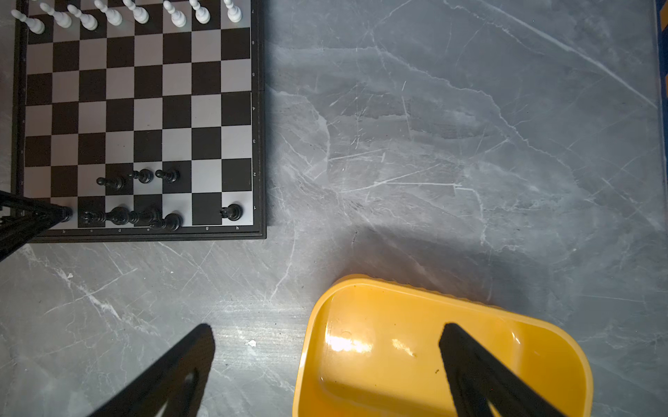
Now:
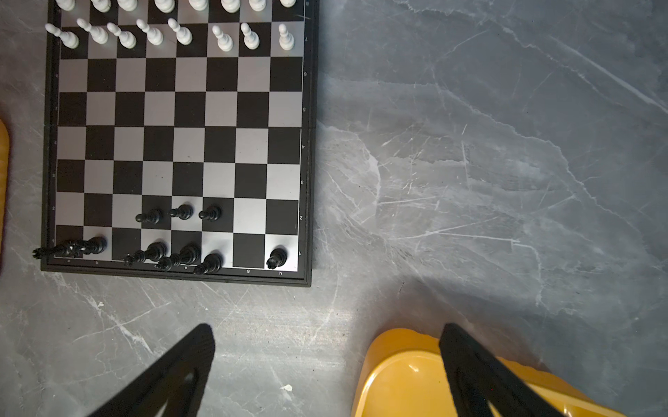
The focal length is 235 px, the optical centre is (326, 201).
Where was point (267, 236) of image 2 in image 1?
[224, 193]
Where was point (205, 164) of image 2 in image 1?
[163, 130]
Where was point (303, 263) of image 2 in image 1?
[258, 217]
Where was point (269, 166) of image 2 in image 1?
[223, 128]
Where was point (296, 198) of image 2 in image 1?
[249, 156]
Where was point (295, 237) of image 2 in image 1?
[250, 192]
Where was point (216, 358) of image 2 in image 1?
[182, 320]
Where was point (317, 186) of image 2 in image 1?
[271, 147]
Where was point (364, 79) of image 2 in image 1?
[310, 47]
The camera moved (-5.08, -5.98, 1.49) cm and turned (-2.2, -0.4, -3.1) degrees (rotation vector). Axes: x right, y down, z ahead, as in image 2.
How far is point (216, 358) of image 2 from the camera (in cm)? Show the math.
In image 1: (182, 320)
Lens distortion: small, but non-square pixels can throw off triangulation
Estimated depth ≈ 27.8 cm
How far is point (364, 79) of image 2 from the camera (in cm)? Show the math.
In image 1: (310, 47)
Lens distortion: small, but non-square pixels can throw off triangulation
Estimated depth ≈ 26.7 cm
